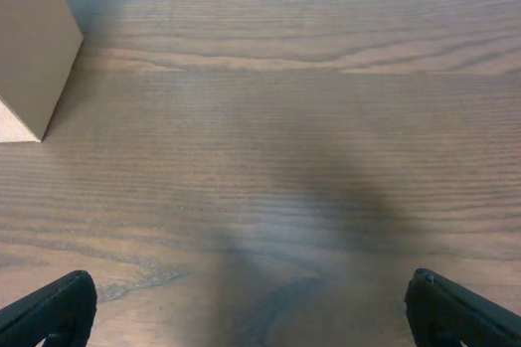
[request] Along the gripper's pointing direction, would the box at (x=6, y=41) lie beyond a 7 centimetres advance?
[reply] Yes.
[request] If the gripper were to line up with the box, would it shift left or right?
[reply] Left.
[request] In the wrist cam, what up/down offset separates the end effector's pointing axis from the box?
[reply] Up: 6.5 centimetres.
